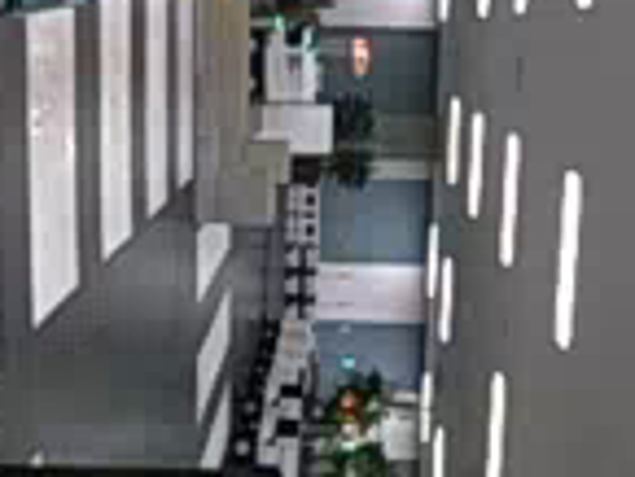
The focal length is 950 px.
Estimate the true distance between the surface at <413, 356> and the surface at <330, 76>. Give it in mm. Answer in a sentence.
A straight line from the surface at <413, 356> to the surface at <330, 76> would be 3411 mm long.
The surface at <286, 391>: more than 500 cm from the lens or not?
yes
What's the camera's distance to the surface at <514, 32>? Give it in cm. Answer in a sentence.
The camera sees the surface at <514, 32> at a depth of 867.1 cm.
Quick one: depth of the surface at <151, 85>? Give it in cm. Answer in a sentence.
The camera is separated from the surface at <151, 85> by 507.4 cm.
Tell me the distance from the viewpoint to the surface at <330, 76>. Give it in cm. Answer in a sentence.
From where the picture was taken, the surface at <330, 76> is about 1109.6 cm away.
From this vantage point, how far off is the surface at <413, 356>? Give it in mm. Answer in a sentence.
Measured from the camera, the surface at <413, 356> is 11111 mm away.
